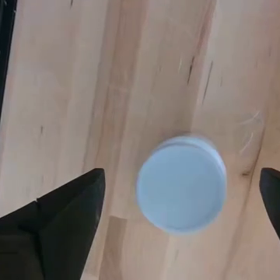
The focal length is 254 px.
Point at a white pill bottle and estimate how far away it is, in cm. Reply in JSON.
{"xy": [181, 184], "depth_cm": 9.8}
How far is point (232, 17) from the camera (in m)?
0.159
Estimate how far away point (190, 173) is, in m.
0.097
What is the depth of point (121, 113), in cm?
17.3
